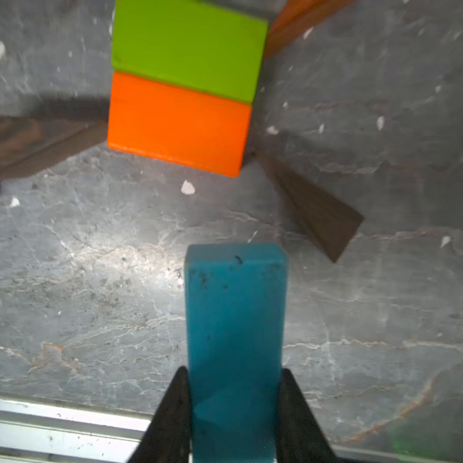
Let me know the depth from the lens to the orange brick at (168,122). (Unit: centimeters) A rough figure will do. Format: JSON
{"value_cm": 11}

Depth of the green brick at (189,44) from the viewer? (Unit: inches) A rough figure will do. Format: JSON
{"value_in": 4}

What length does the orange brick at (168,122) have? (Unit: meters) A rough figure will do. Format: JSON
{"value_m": 0.06}

